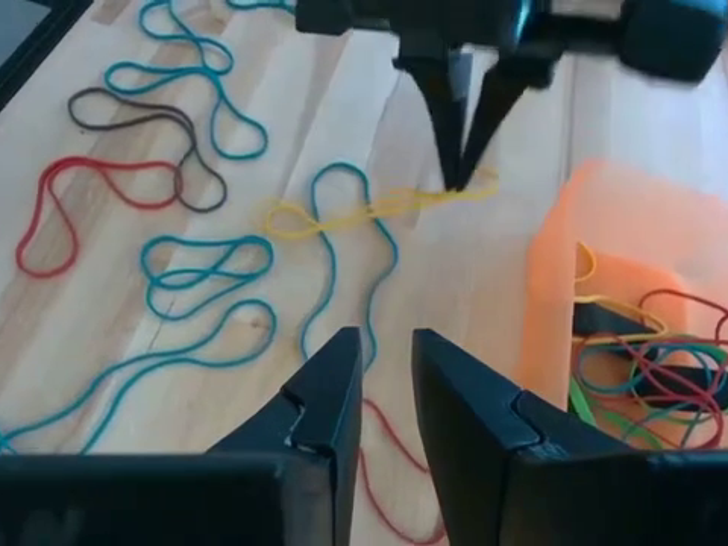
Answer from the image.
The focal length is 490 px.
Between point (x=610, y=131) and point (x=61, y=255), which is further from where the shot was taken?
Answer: point (x=610, y=131)
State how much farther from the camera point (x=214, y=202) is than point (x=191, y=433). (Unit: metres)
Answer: 0.059 metres
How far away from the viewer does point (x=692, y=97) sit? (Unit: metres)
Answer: 0.428 metres
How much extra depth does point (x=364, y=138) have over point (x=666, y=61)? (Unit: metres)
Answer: 0.149 metres
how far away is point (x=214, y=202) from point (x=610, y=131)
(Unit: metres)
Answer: 0.307 metres
